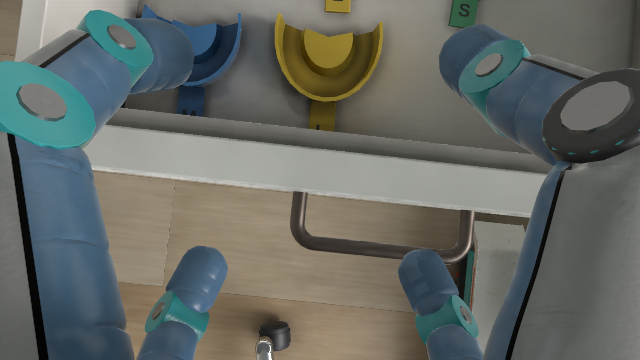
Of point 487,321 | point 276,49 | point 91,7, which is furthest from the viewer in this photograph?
point 487,321

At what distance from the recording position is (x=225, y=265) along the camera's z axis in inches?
5.69

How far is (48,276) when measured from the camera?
0.047 m

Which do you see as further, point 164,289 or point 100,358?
point 164,289

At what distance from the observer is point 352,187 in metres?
0.182

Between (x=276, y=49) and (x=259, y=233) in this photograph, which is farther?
(x=259, y=233)

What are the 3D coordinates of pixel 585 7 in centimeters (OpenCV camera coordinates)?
(19.1, -12.4, 32.0)

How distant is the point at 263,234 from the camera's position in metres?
0.964

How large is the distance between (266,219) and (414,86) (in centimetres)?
69.3

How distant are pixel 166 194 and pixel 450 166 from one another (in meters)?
0.869

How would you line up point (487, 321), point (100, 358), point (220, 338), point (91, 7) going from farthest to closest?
point (220, 338) > point (487, 321) > point (91, 7) > point (100, 358)

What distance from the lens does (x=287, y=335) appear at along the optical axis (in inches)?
35.90

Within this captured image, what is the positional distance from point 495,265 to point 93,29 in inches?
34.40

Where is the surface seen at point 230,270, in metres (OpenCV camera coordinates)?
(-0.193, 0.195, 0.960)

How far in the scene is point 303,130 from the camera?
21.2 cm

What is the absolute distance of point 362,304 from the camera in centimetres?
96.4

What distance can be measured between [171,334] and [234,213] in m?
0.853

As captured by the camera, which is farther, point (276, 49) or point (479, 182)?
point (276, 49)

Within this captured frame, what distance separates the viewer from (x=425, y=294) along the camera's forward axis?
136mm

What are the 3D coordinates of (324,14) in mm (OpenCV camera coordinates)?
(3, -117, 315)

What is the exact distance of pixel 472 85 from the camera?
3.34 inches

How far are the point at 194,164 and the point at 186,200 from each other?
81.8 cm

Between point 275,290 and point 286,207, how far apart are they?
18.0cm
